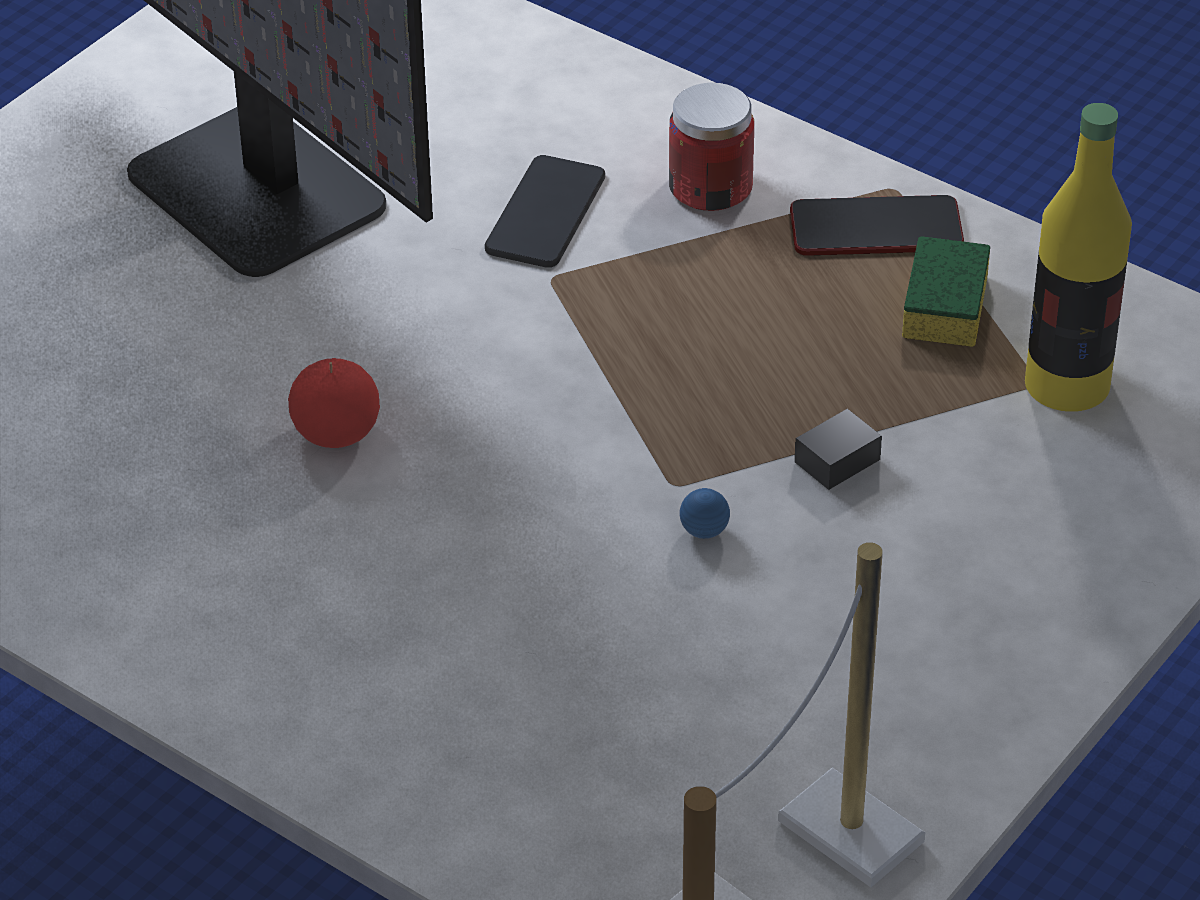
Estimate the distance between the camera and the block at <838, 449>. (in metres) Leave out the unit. 2.84
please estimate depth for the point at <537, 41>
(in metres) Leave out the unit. 3.32
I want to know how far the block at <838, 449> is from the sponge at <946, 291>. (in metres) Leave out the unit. 0.22
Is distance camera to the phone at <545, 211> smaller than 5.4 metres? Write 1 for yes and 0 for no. 1
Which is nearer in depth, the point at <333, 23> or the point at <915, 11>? point at <333, 23>
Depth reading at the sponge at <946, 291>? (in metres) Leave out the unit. 2.98
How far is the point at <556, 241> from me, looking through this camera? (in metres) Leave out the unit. 3.08
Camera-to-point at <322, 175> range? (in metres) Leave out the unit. 3.15
